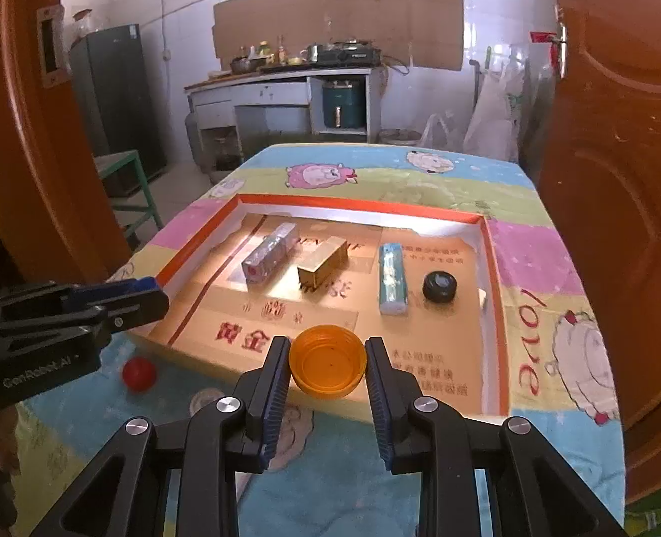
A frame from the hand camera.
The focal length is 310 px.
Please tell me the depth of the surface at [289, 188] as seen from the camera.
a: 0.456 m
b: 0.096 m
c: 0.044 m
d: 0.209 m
a: 0.456 m
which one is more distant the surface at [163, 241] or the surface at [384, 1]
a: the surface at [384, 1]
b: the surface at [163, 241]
a: the surface at [384, 1]
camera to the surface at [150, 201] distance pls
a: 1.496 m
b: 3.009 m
a: 1.496 m
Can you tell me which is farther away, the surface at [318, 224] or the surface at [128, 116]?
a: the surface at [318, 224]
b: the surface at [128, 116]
b: the surface at [128, 116]
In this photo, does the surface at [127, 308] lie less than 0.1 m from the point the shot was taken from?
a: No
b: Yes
a: No
